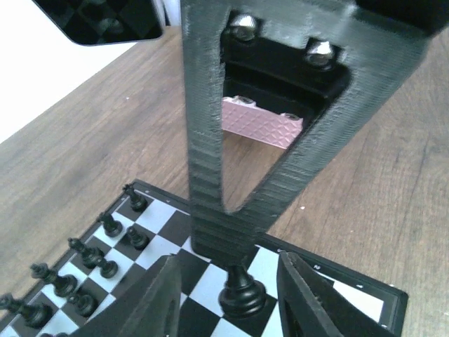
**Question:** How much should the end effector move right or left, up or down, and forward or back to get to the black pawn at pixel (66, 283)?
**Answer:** 14 centimeters left, then 12 centimeters down, then 10 centimeters forward

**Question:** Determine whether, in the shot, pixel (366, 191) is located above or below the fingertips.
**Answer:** above

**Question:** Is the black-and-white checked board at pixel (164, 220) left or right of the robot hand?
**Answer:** left

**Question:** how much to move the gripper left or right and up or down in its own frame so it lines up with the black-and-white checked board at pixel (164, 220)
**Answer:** 6 centimeters left, then 9 centimeters down

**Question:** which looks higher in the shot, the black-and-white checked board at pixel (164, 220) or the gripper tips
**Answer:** the black-and-white checked board at pixel (164, 220)

